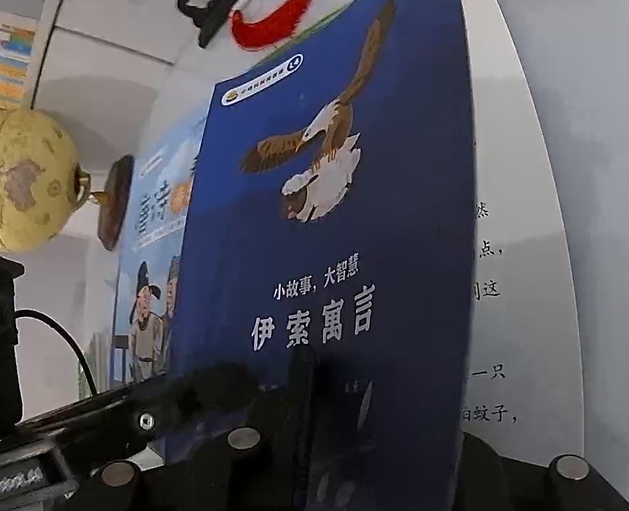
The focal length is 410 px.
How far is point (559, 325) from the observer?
0.095 meters

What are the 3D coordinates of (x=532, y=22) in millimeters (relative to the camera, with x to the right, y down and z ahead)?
(74, -81, 112)

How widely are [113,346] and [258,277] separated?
0.700ft

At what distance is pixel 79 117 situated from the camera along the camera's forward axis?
52.2 cm

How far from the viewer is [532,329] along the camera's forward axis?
0.100 meters

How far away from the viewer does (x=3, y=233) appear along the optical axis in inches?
16.09

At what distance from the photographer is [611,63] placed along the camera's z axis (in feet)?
0.294

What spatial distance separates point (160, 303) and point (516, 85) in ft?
0.747

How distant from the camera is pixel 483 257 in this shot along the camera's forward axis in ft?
0.383

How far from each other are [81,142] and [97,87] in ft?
0.398

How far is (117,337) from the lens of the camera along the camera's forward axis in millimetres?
304

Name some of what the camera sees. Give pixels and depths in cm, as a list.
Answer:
- yellow globe [18, 180]: 39.5 cm

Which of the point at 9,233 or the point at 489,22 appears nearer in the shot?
the point at 489,22

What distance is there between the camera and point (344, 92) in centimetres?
15.9

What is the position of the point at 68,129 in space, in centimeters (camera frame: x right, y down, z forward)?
(-38.2, -19.1, 53.5)

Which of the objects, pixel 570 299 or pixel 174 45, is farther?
pixel 174 45

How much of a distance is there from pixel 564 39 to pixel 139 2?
0.458 metres

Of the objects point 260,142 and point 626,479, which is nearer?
point 626,479
